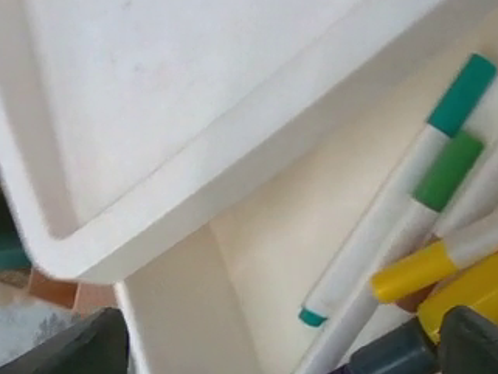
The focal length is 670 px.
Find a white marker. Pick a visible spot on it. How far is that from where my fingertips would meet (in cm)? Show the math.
Where the fingertips would meet: pixel (281, 321), depth ≈ 14.9 cm
White marker: pixel (349, 269), depth ≈ 26.2 cm
Ahead = object depth − fingertip depth = 26.2 − 14.9 = 11.3 cm
Right of the fingertips ≈ 2.6 cm
Down from the fingertips ≈ -0.6 cm
Total distance = √(ahead² + right² + down²) = √(11.3² + 2.6² + (-0.6)²) = 11.6 cm
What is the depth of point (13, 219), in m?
0.617
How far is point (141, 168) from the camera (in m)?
0.239
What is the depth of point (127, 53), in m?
0.252
